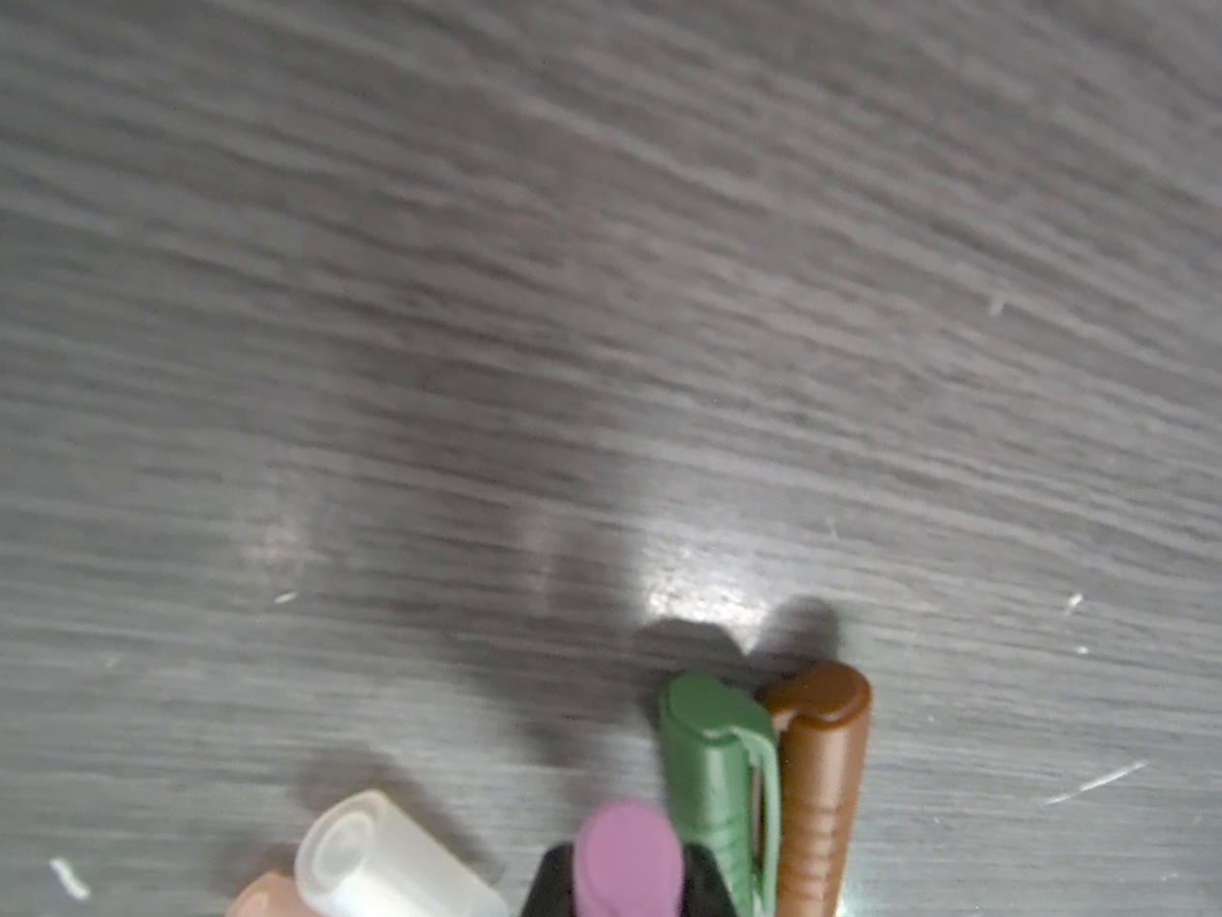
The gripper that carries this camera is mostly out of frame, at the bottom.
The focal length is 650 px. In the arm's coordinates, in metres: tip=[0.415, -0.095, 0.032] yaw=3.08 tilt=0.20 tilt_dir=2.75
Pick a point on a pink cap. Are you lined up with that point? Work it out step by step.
Pink cap: at (628, 853)
Spot straight below the gripper: (596, 787)
Offset right in the picture ≈ 0.001 m
Offset up in the picture ≈ 0.018 m (measured parallel to the ground, though from here the point appears below the landing spot)
Picture right, in the arm's axes = (cos(yaw), sin(yaw)) = (cos(3.08), sin(3.08)) = (-0.998, 0.062)
Picture up, in the arm's axes = (-sin(yaw), cos(yaw)) = (-0.062, -0.998)
Move = offset right × picture right + offset up × picture up = 0.001 × (-0.998, 0.062) + 0.018 × (-0.062, -0.998) = (-0.002, -0.018) m
New position = tip + move = (0.415, -0.095) + (-0.002, -0.018) = (0.413, -0.113) m
Length of the move = √((-0.002)² + (-0.018)²) = 0.018 m
Lined up (within 0.02 m)? 0.018 < 0.02, so yes
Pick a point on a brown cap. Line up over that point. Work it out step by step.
Brown cap: at (822, 703)
Spot straight below the gripper: (596, 787)
Offset right in the picture ≈ 0.033 m
Offset up in the picture ≈ 0.021 m
Picture right, in the arm's axes = (cos(yaw), sin(yaw)) = (cos(3.08), sin(3.08)) = (-0.998, 0.062)
Picture up, in the arm's axes = (-sin(yaw), cos(yaw)) = (-0.062, -0.998)
Move = offset right × picture right + offset up × picture up = 0.033 × (-0.998, 0.062) + 0.021 × (-0.062, -0.998) = (-0.034, -0.019) m
New position = tip + move = (0.415, -0.095) + (-0.034, -0.019) = (0.381, -0.114) m
Length of the move = √((-0.034)² + (-0.019)²) = 0.039 m
Lined up before the move (within 0.02 m)? 0.039 ≥ 0.02, so no
